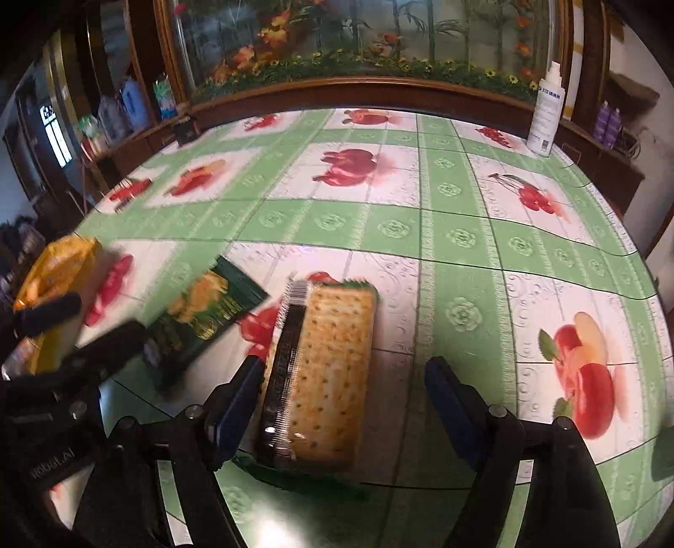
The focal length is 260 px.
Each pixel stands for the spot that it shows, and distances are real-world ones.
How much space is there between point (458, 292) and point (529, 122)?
3.816 feet

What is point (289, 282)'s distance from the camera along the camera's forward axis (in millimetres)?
161

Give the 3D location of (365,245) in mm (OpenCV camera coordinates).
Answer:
(15, -31, 177)

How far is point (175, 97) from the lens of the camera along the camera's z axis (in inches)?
33.14

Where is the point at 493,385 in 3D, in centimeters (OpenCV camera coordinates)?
(7.8, 5.0, 11.3)

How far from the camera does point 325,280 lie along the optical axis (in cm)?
16.0

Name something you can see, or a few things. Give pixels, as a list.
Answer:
- clear-wrapped cracker pack (324, 371)

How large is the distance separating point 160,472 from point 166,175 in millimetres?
406

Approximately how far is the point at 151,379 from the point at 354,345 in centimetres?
13.1

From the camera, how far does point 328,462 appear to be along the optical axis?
85 mm

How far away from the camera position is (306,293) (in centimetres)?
12.8

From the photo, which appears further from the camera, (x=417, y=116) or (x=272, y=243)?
(x=417, y=116)

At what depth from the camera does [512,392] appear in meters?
0.109

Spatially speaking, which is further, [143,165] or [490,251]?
[143,165]

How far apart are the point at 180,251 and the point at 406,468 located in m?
0.226

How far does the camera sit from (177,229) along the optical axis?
21.1 centimetres

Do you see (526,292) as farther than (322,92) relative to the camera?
No

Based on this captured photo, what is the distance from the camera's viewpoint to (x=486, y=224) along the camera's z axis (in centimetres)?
18.5
